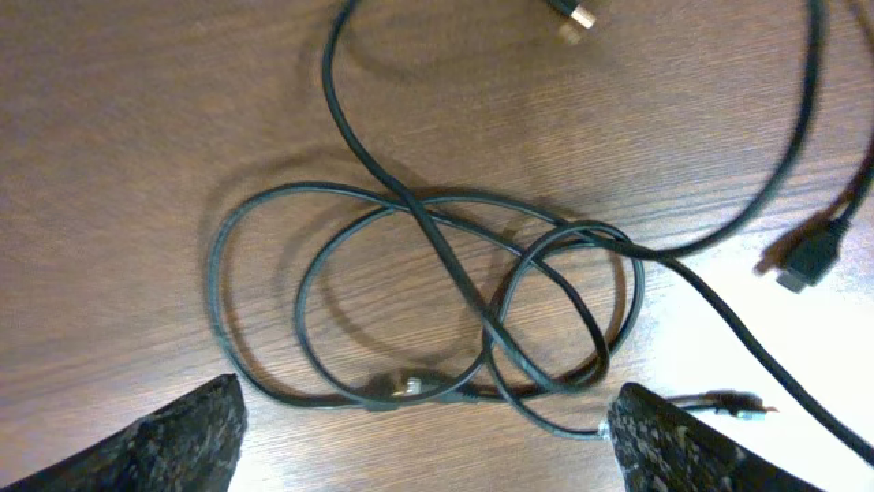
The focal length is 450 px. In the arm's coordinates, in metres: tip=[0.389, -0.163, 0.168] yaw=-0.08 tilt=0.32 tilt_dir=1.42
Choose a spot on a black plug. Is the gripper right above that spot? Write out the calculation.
Black plug: pixel (809, 261)
Spot straight below the gripper: (429, 262)
Gap right in the picture ≈ 0.233 m
Gap up in the picture ≈ 0.003 m
Picture right, in the arm's axes = (cos(yaw), sin(yaw)) = (cos(-0.08), sin(-0.08)) = (0.997, -0.080)
Picture up, in the arm's axes = (-sin(yaw), cos(yaw)) = (0.080, 0.997)
Move = gap right · picture right + gap up · picture up = 0.233 · (0.997, -0.080) + 0.003 · (0.080, 0.997) = (0.233, -0.016) m
New position = tip + move = (0.389, -0.163) + (0.233, -0.016) = (0.622, -0.179) m
Distance to move = √(0.233² + (-0.016)²) = 0.234 m
Lined up (within 0.02 m)? 0.234 ≥ 0.02, so no
